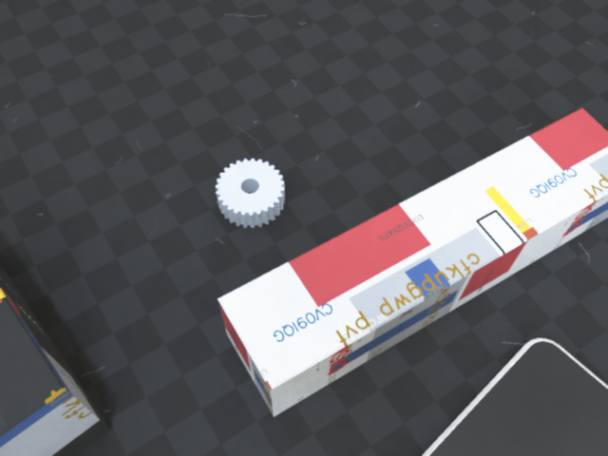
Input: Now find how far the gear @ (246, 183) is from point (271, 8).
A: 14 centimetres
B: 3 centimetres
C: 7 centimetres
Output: A: 14 centimetres
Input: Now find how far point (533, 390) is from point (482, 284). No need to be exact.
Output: 5 centimetres
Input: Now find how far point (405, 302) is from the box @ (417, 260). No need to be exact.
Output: 2 centimetres
